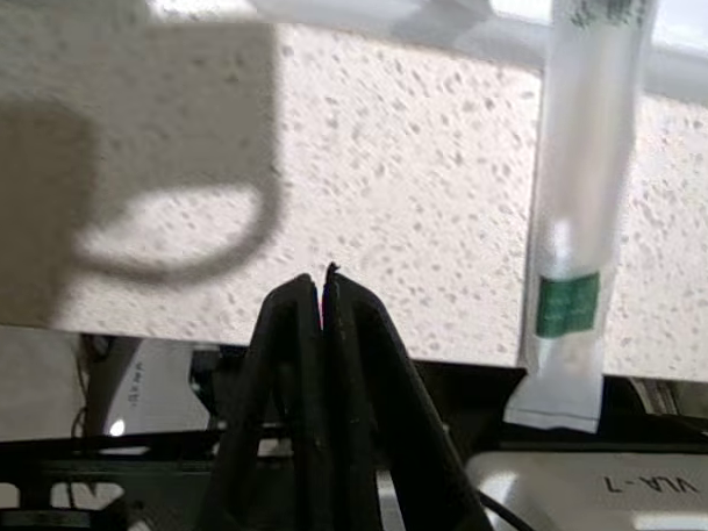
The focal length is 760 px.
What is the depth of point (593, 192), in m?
0.296
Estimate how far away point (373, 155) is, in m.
0.287
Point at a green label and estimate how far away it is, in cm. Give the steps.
Pixel: (569, 296)
Endpoints: (537, 305), (596, 305)
Size in the image = 596 - 537 = 59 px
True size ≈ 2.6 cm
Depth = focal length * true size / size in the image = 760 * 2.6 / 59 = 33.5 cm
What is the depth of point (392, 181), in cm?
29.4
